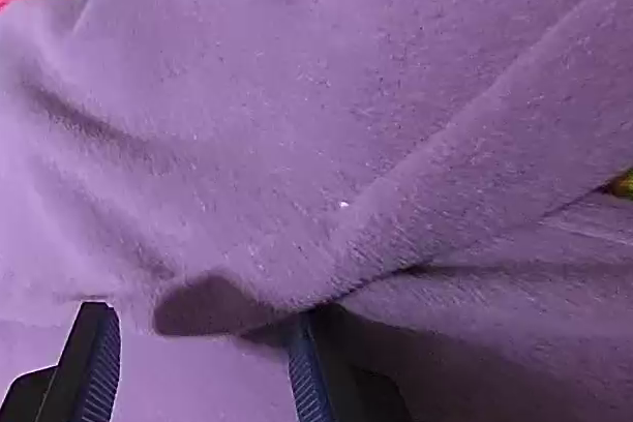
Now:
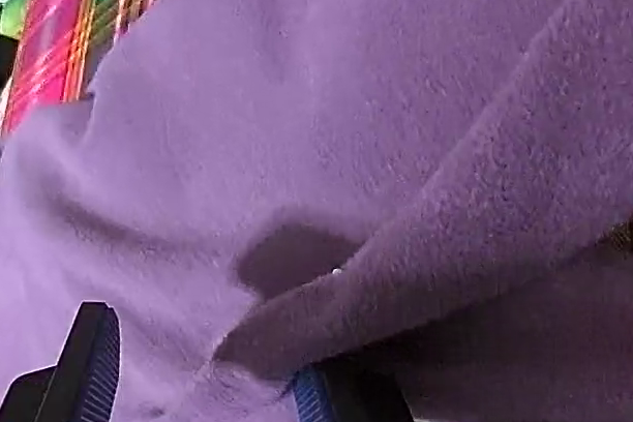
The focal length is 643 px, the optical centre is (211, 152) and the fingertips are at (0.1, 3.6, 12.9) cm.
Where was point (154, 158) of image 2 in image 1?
[143, 58]
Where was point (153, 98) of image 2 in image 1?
[151, 2]
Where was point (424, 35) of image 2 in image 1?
out of view
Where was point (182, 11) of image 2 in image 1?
out of view
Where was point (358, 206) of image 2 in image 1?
[350, 128]
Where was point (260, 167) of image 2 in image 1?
[252, 80]
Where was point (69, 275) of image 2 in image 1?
[34, 160]
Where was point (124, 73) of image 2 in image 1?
out of view
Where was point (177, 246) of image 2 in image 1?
[155, 145]
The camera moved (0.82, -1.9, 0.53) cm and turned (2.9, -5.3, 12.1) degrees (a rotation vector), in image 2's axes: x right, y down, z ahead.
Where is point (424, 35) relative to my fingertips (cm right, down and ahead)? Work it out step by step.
In image 1: out of view, so can't triangulate
Depth ≈ 11.6 cm
Right of the camera ≈ 4.1 cm
Down from the camera ≈ -2.2 cm
Offset = (right, down, depth) - fingertips = (4.1, -2.2, 11.6) - (0.1, 3.6, 12.9) = (4.0, -5.8, -1.3) cm
Between the fingers? no
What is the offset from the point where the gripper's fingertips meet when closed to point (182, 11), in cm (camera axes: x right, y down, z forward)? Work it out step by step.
In image 1: out of view, so can't triangulate
Depth ≈ 18.2 cm
Right of the camera = (x - centre x) · depth / focal length = (182 - 211) · 18.2 / 643 = -0.8 cm
Down from the camera = (y - centre y) · depth / focal length = (11 - 152) · 18.2 / 643 = -4.0 cm
Offset = (right, down, depth) - fingertips = (-0.8, -4.0, 18.2) - (0.1, 3.6, 12.9) = (-0.9, -7.6, 5.3) cm
Between the fingers? no
